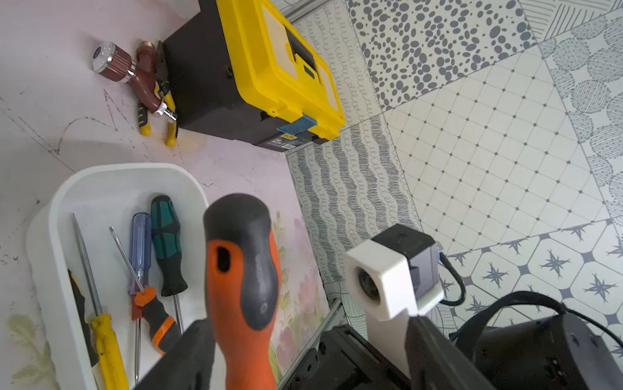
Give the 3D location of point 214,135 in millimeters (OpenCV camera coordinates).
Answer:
(-173, -101, 511)

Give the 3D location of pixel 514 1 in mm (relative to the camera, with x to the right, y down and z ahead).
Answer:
(443, -396, 605)

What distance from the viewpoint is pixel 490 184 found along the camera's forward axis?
25.78 inches

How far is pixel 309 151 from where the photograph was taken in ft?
2.720

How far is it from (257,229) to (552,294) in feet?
2.514

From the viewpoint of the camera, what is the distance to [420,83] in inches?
27.39

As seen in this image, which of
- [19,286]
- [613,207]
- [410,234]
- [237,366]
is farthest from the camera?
[613,207]

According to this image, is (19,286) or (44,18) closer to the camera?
(19,286)

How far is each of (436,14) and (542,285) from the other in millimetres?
615

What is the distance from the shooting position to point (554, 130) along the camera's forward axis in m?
0.598

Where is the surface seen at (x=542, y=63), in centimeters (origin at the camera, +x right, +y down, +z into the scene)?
(48.7, -26.1, 59.6)

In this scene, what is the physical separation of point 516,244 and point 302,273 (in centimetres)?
47.4

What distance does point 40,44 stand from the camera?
0.970ft

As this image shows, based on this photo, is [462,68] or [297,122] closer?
[297,122]

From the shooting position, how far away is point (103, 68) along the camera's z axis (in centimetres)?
33.0

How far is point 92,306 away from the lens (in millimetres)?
282

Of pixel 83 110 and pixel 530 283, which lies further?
pixel 530 283

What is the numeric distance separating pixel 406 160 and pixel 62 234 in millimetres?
659

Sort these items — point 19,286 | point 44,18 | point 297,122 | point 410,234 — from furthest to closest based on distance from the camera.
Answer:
point 297,122, point 44,18, point 19,286, point 410,234

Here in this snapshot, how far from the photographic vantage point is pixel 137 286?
0.310 meters

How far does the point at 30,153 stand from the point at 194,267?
19.7 cm

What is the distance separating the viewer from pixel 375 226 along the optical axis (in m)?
0.770

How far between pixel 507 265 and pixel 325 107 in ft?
1.697
